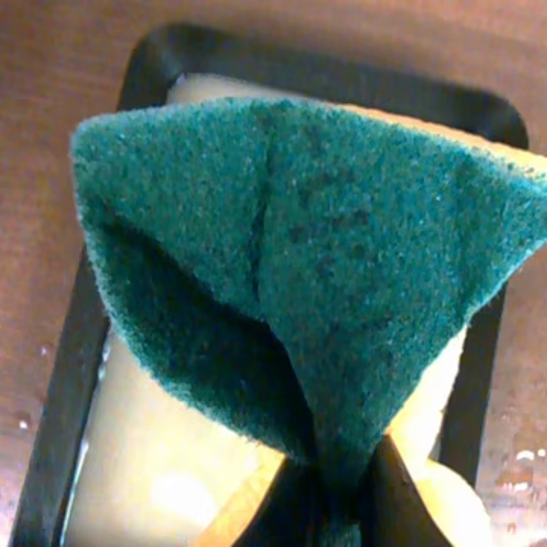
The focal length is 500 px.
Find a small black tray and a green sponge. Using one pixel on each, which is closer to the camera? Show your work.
Small black tray: pixel (183, 50), depth: about 23.9 cm
Green sponge: pixel (310, 234), depth: about 7.6 cm
Depths: 7.6 < 23.9
Closer to the camera: green sponge
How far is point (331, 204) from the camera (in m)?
0.076
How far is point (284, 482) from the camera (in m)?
0.071
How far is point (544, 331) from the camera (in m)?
0.271
